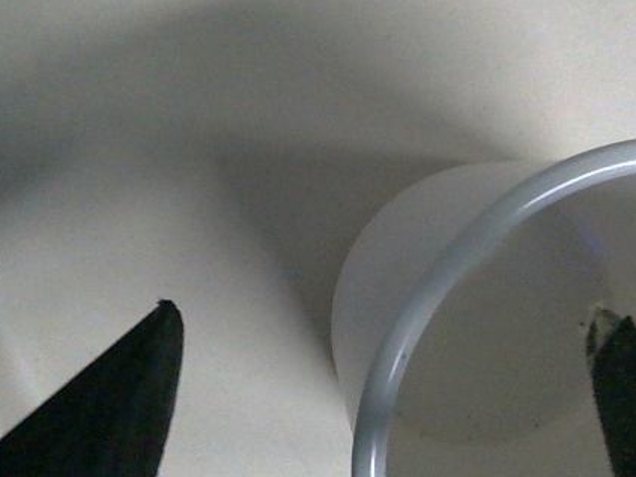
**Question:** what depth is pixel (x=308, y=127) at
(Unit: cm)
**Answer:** 15

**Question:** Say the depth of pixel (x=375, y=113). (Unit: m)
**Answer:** 0.15

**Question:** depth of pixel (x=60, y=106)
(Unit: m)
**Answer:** 0.15

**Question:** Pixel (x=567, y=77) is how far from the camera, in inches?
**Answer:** 6

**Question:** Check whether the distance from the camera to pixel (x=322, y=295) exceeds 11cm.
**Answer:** yes

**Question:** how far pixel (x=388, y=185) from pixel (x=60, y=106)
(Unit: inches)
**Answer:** 3

